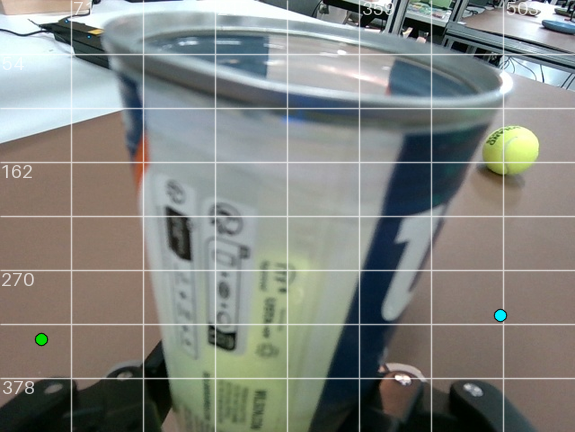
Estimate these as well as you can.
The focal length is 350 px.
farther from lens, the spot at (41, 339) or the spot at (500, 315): the spot at (500, 315)
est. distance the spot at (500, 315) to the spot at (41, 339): 35.7 cm
